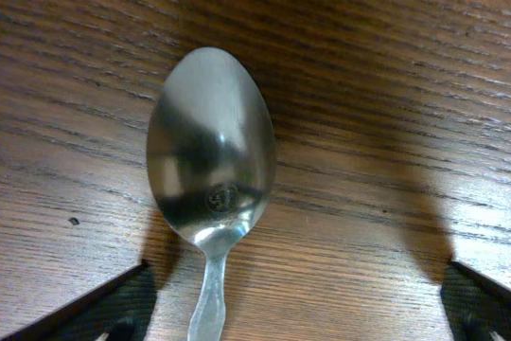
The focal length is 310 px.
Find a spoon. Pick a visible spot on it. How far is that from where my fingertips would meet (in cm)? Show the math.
Where the fingertips would meet: at (298, 280), depth ≈ 9.5 cm
Spoon: at (210, 140), depth ≈ 6.6 cm
Forward = object depth − fingertip depth = 6.6 − 9.5 = -2.9 cm
Right of the fingertips ≈ -1.9 cm
Down from the fingertips ≈ -4.0 cm
Straight-line distance = √(forward² + right² + down²) = √((-2.9)² + (-1.9)² + (-4.0)²) = 5.3 cm
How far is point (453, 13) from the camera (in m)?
0.063
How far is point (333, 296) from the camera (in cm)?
10.3
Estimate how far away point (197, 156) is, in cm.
6.6
